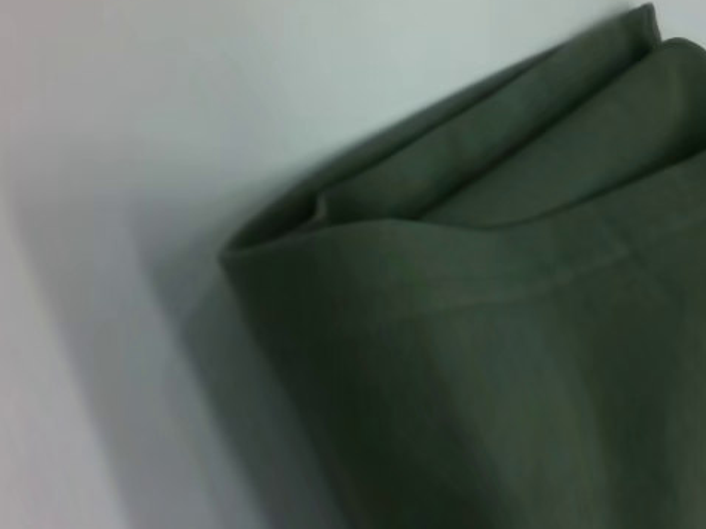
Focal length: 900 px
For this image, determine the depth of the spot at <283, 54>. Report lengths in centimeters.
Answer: 21.1 centimeters
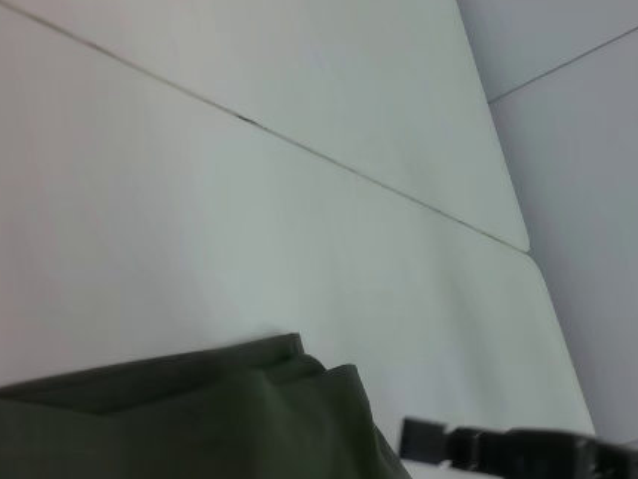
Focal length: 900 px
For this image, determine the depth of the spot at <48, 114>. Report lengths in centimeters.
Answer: 37.9 centimeters
